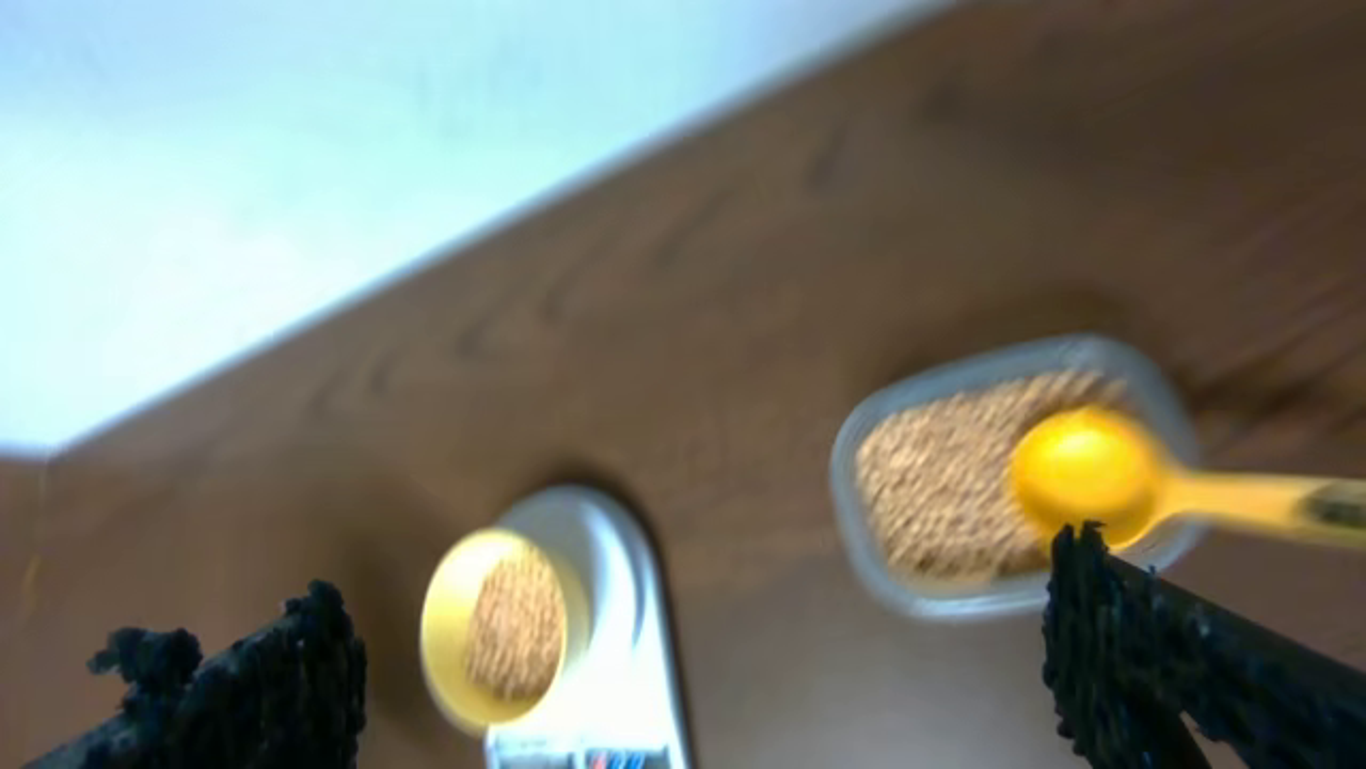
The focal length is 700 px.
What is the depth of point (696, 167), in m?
0.549
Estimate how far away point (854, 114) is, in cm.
50.0
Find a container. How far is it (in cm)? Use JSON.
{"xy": [927, 599], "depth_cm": 34.2}
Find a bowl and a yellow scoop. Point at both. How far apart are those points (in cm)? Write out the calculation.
Bowl: at (472, 705), depth ≈ 44.5 cm
Yellow scoop: at (1093, 471), depth ≈ 32.8 cm
Gap across the image ≈ 37.0 cm
Depth gap = 44.5 - 32.8 = 11.7 cm
Distance = √(gap across the image² + depth gap²) = √(37.0² + 11.7²) = 38.8 cm
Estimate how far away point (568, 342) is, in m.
0.567
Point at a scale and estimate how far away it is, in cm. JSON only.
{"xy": [605, 725], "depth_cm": 45.8}
